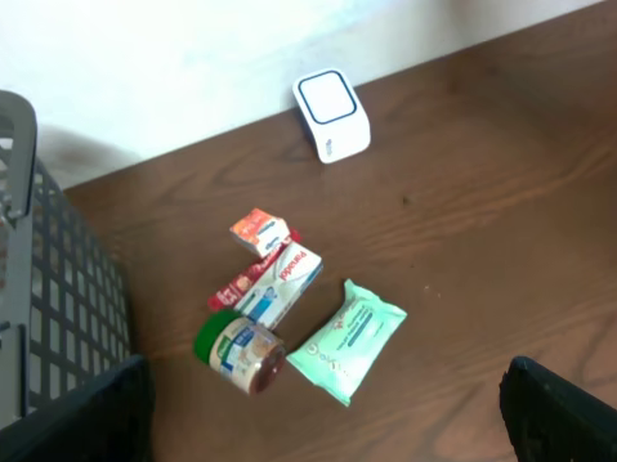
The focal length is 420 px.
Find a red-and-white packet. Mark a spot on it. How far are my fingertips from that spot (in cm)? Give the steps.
Where the fingertips would meet: pixel (320, 380), depth ≈ 9.5 cm
Red-and-white packet: pixel (227, 296), depth ≈ 54.3 cm
Ahead = object depth − fingertip depth = 54.3 − 9.5 = 44.8 cm
Right of the fingertips ≈ -12.5 cm
Down from the fingertips ≈ 5.0 cm
Distance = √(ahead² + right² + down²) = √(44.8² + (-12.5)² + 5.0²) = 46.8 cm
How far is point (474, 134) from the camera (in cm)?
67.7
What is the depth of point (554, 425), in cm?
7.5
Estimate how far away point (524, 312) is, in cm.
51.1
